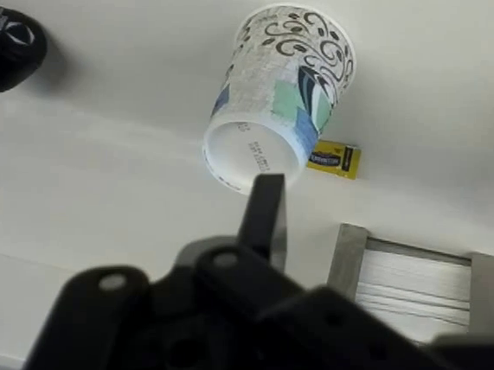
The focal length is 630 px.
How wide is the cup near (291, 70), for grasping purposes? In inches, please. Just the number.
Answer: 2.7
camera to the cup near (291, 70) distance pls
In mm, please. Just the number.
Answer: 379
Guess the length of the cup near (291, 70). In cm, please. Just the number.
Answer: 12.8
